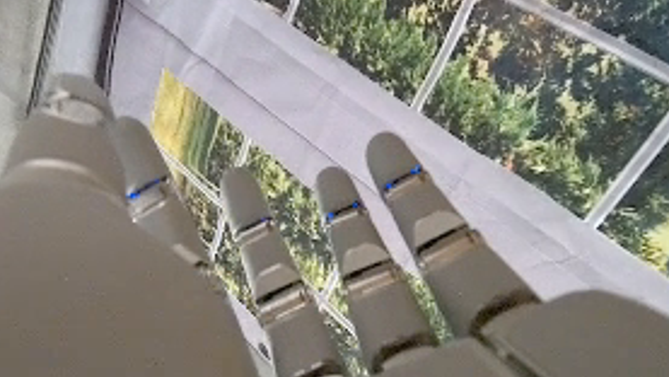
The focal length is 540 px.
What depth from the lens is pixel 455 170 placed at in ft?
1.98

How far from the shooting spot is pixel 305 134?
0.70 m

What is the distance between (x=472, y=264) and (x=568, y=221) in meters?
0.49

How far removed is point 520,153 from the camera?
1.862 ft

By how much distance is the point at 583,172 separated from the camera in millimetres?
540

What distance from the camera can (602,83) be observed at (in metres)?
0.52

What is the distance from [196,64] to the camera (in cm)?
78.9

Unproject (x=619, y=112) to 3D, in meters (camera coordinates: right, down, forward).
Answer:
(0.244, -0.057, 0.519)

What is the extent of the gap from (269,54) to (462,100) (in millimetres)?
263

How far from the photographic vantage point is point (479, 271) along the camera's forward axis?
4.17 inches

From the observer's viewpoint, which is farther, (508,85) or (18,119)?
(18,119)

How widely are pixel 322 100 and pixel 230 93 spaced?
0.508ft

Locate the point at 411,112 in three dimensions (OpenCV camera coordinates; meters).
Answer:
(0.079, -0.073, 0.621)

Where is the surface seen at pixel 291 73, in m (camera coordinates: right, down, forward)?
(-0.061, -0.130, 0.703)

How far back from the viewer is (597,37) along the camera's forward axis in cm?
51.8

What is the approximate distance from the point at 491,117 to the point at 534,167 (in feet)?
0.20

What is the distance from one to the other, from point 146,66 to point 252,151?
0.24 meters

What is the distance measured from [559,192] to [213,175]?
1.539 ft

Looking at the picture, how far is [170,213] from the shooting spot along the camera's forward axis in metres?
0.13
